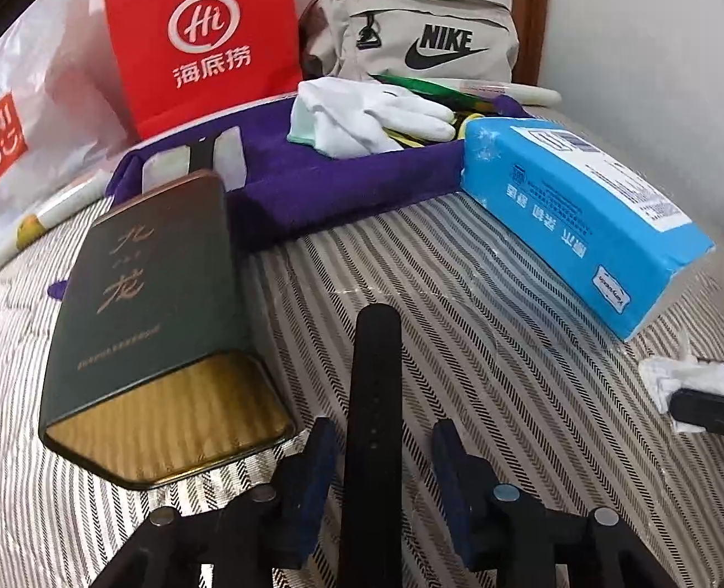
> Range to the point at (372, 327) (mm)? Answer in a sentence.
From the viewpoint of this photo, the point at (372, 327) is 149 mm away.
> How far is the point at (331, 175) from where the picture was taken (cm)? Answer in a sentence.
In camera coordinates, the point at (331, 175) has a depth of 18.6 cm.
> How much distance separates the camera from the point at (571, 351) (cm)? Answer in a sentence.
From the viewpoint of this photo, the point at (571, 351) is 13.9 cm away.
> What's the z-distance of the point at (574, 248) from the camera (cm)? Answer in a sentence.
Looking through the camera, the point at (574, 248) is about 15.2 cm away.
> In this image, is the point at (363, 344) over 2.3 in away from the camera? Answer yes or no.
Yes
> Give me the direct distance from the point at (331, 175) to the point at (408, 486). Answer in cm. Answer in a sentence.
From the point at (331, 175) to the point at (408, 486) it is 16.1 cm.
